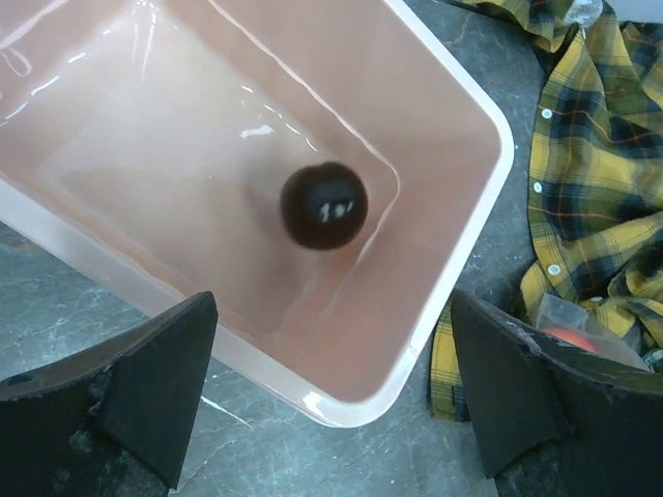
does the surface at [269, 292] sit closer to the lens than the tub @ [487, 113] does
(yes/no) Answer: no
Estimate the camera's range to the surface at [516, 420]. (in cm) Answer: That's 9.5 cm.
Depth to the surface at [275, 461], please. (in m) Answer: The camera is 0.312 m from the surface at [275, 461].
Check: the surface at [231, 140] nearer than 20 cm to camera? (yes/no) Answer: no
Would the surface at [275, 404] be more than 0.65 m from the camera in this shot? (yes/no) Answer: no
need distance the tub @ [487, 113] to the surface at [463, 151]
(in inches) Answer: It's about 1.2 in.
